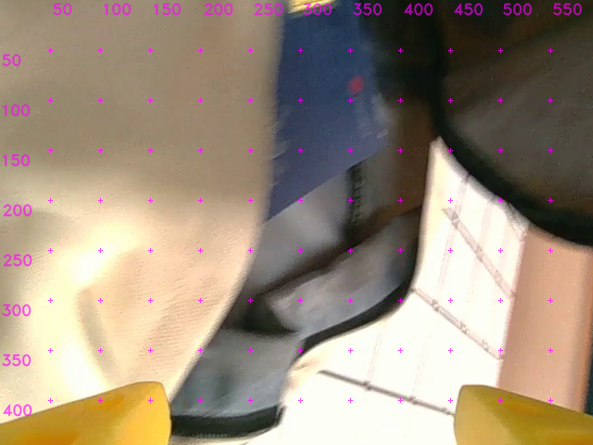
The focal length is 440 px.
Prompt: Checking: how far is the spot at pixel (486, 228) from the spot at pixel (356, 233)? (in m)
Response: 0.365 m.

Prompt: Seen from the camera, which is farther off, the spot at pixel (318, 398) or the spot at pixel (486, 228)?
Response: The spot at pixel (486, 228).

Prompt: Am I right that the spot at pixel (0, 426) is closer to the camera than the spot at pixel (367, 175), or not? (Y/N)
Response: Y.

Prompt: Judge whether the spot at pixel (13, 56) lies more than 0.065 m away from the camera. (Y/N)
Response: Y.

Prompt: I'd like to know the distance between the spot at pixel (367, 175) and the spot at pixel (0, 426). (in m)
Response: 0.248 m.

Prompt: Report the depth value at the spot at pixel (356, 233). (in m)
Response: 0.283 m.

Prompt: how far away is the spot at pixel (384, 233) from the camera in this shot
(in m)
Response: 0.293 m.

